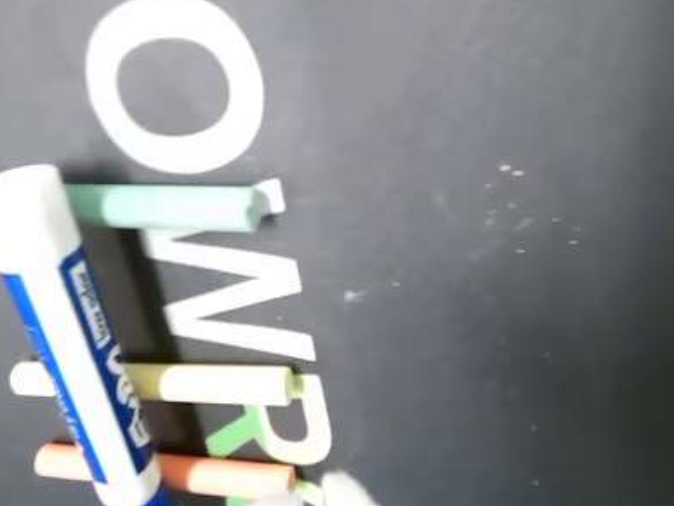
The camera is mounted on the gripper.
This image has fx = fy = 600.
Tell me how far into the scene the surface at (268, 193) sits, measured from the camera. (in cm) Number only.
13.3
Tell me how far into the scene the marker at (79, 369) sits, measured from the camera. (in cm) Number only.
13.4
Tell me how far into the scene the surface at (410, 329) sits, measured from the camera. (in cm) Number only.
14.5
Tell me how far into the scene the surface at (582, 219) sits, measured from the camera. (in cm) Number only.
12.5
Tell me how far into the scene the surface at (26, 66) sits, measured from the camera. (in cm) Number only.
12.8
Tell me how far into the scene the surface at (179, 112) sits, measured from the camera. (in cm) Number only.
12.7
